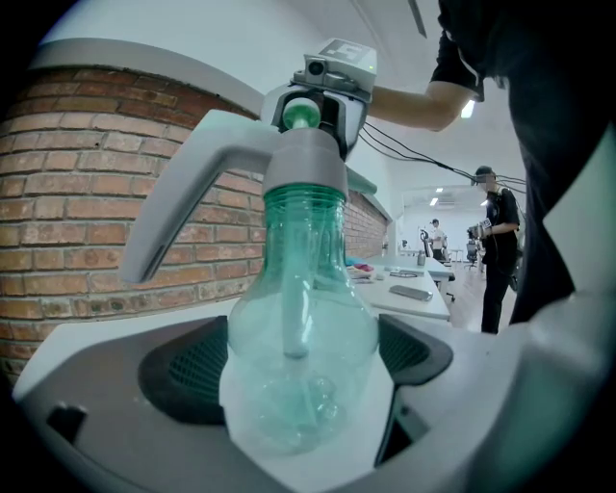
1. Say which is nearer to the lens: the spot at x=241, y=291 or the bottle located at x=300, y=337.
The bottle located at x=300, y=337.
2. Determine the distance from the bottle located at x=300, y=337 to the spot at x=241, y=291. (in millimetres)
479 millimetres.
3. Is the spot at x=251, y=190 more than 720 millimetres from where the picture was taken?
No.
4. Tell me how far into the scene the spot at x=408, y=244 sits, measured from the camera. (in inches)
133 inches.
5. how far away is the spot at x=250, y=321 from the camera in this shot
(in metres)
0.06 metres.
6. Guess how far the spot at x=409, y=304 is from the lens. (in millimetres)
383 millimetres.
